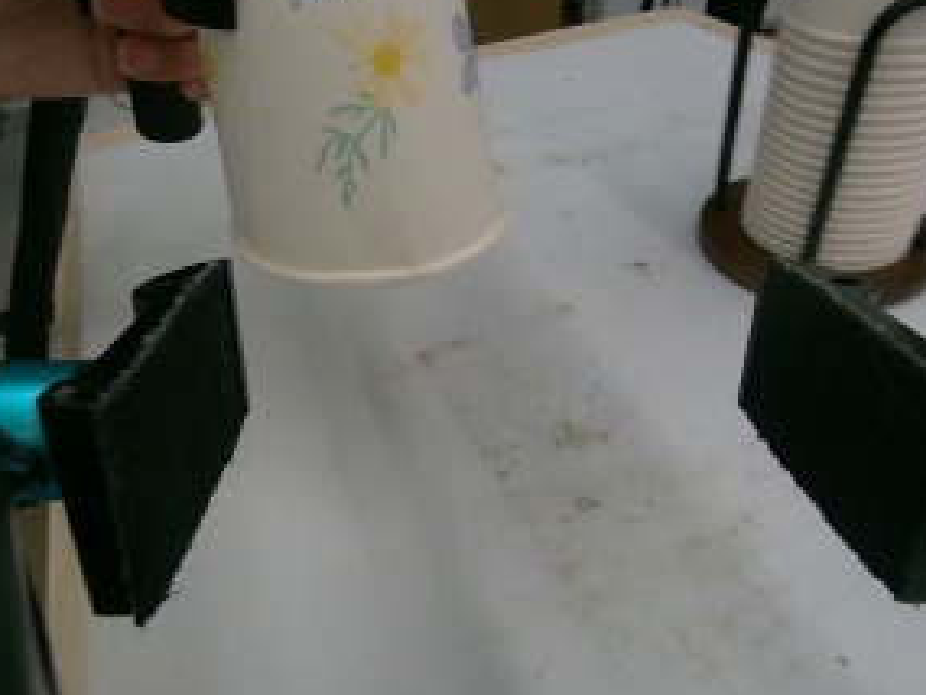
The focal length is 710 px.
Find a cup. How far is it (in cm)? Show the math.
Position in the image: (359, 112)
Endpoints: (219, 131), (480, 92)
Size in pixels = √((480 - 219)² + (131 - 92)²) = 264 px
Real size ≈ 5.8 cm
Distance = focal length × real size / size in pixels = 710 × 5.8 / 264 = 15.6 cm
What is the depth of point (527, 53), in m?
0.58
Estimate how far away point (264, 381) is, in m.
0.30
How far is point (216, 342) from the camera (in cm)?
10.0
